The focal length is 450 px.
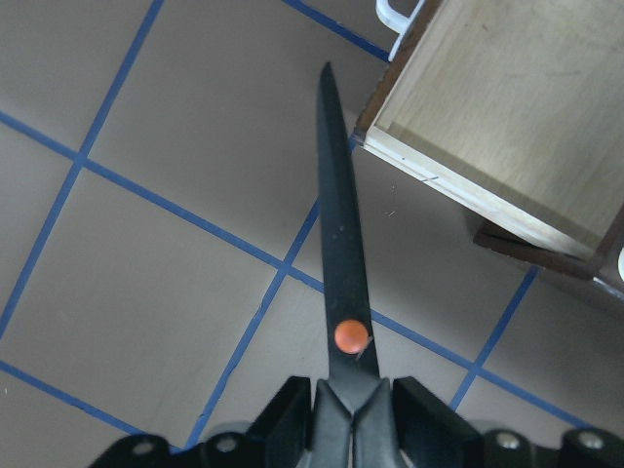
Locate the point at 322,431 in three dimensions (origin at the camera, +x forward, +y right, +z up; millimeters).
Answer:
(133, 2, -59)

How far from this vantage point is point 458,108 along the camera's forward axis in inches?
13.86

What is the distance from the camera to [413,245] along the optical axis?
48.1 cm

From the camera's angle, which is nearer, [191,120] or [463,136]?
[463,136]

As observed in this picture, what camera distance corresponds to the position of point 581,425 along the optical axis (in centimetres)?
50.7

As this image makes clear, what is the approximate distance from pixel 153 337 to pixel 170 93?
0.853 feet

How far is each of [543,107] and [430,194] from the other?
15.1cm

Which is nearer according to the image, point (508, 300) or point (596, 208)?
point (596, 208)

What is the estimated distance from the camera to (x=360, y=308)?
14.2 cm

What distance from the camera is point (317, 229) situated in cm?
48.0

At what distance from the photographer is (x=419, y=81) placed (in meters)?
0.352

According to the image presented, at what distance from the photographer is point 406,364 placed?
1.626ft

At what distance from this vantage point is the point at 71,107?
18.16 inches

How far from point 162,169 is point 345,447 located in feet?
1.309

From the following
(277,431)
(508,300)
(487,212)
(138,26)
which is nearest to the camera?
(277,431)

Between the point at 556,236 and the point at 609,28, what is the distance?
17.2 cm

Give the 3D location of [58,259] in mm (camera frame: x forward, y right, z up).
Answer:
(478, -274, -28)

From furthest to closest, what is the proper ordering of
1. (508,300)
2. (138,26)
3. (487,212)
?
(508,300), (138,26), (487,212)

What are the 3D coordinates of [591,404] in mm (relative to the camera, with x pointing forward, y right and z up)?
(504, 309, -192)

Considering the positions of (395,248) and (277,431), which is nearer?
(277,431)

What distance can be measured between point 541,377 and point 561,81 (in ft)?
1.063

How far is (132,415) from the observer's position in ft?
1.636

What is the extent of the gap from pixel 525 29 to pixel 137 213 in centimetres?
39.5
